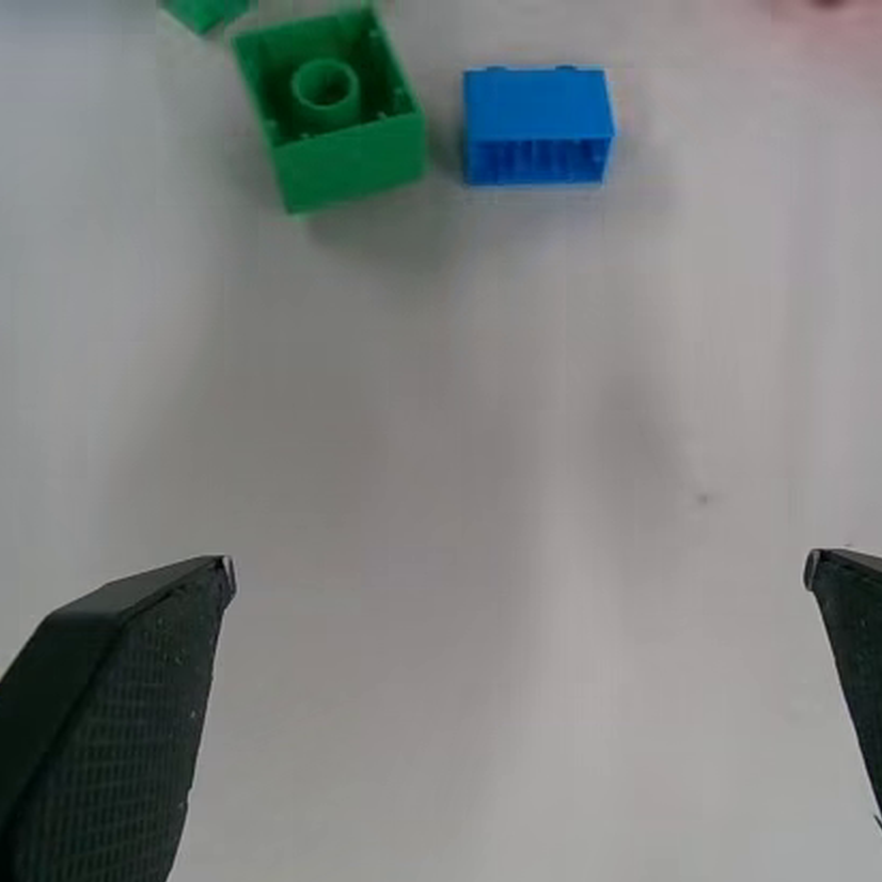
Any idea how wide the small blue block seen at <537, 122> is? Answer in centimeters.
3.3 centimetres
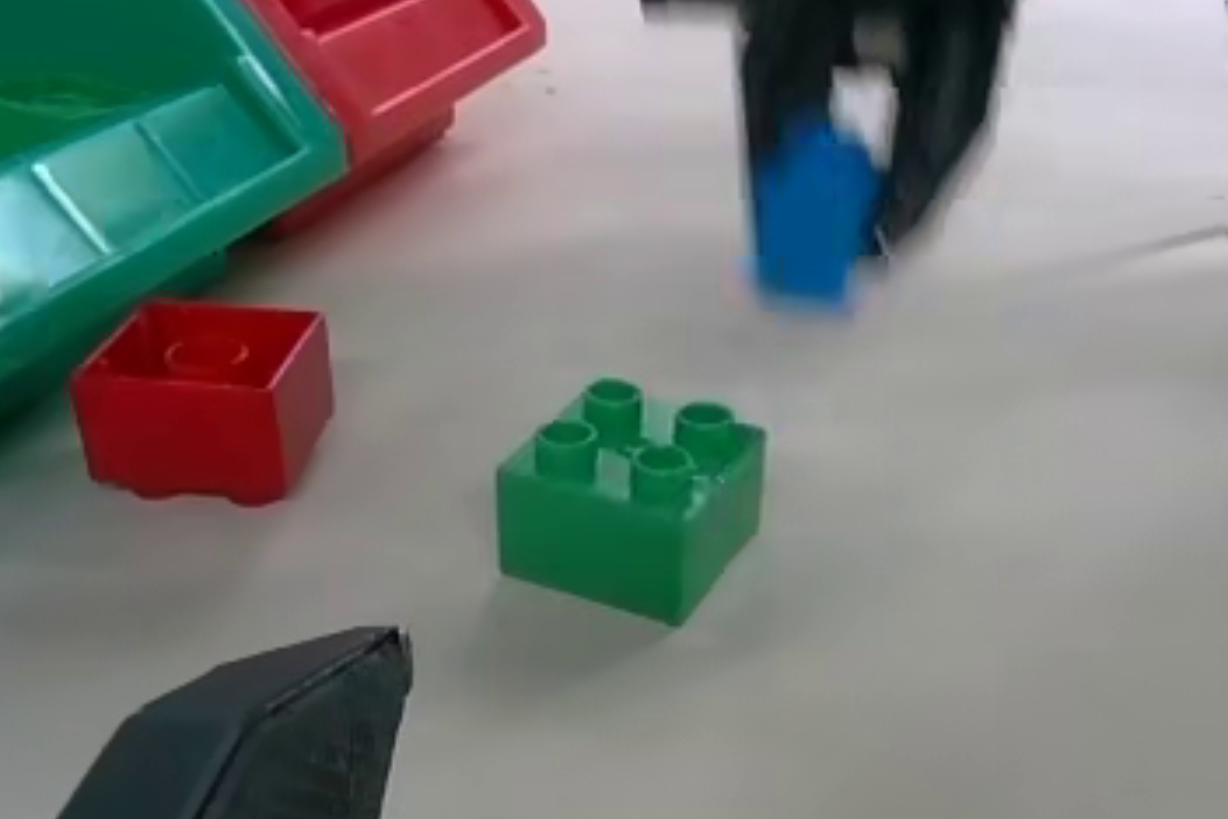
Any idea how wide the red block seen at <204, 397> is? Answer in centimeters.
4.1 centimetres
